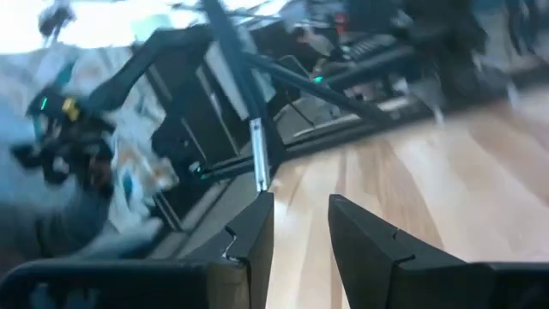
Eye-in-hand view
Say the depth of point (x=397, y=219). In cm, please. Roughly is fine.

~29 centimetres

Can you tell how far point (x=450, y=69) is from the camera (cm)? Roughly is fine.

~46 centimetres

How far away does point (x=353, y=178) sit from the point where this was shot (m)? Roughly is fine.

~0.41 metres

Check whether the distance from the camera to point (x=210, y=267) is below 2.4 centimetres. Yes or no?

no

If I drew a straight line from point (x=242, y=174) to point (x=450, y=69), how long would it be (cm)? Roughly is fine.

~45 centimetres

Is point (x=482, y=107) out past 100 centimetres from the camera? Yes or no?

no

